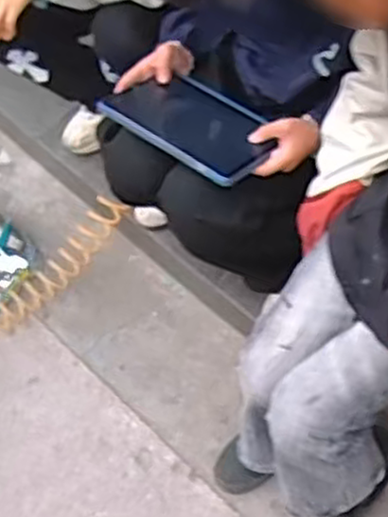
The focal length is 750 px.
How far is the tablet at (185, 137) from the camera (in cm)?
116.9
